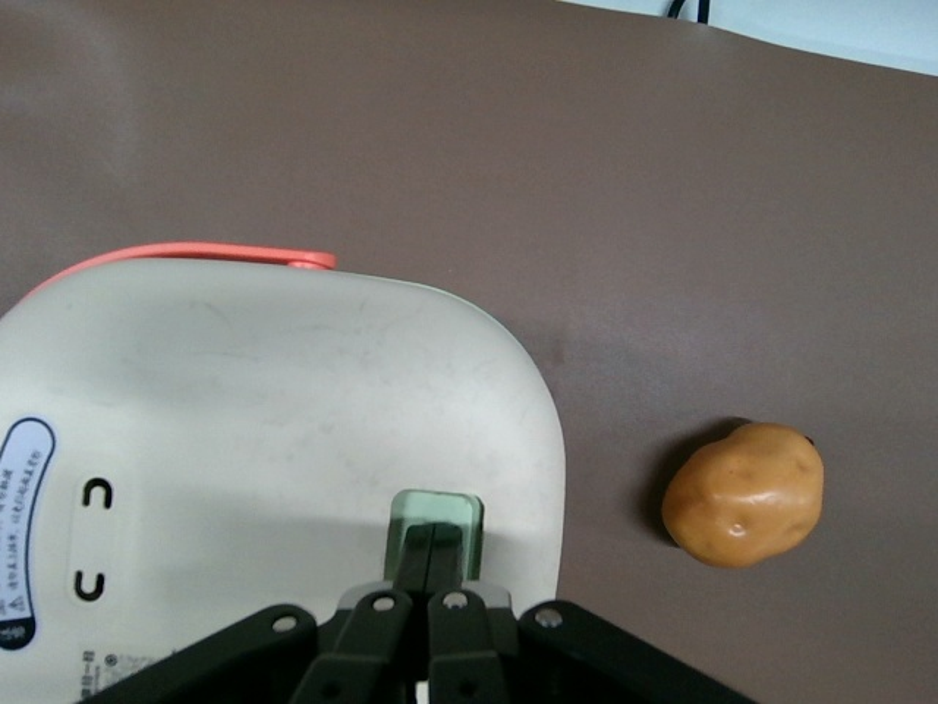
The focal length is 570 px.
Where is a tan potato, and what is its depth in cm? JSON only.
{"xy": [742, 495], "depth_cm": 28.9}
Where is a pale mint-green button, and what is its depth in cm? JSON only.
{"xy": [437, 514], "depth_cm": 15.3}
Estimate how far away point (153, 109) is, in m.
0.337
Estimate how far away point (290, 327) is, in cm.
16.1
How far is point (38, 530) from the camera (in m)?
0.153
